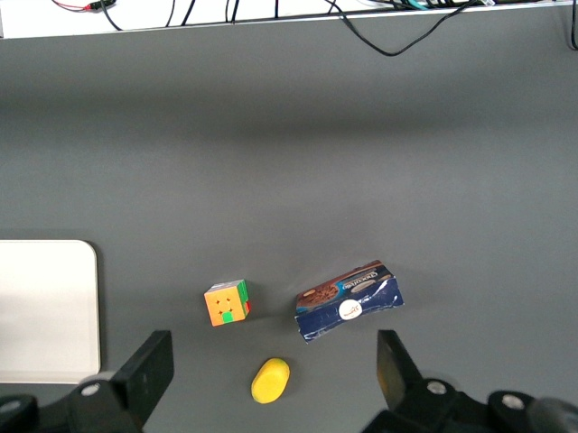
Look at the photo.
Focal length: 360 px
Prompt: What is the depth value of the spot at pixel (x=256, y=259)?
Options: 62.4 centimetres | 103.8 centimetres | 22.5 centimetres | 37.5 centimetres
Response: 62.4 centimetres

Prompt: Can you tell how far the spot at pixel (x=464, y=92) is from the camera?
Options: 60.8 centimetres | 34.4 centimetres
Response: 60.8 centimetres

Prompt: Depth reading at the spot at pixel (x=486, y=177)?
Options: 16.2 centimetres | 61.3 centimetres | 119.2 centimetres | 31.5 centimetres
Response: 61.3 centimetres

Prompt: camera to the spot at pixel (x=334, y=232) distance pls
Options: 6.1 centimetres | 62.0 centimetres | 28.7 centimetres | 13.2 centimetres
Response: 62.0 centimetres

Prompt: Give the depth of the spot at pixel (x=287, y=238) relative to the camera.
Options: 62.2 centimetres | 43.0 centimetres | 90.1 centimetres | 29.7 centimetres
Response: 62.2 centimetres

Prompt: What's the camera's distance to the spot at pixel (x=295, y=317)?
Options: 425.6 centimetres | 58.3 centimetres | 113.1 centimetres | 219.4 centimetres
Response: 58.3 centimetres

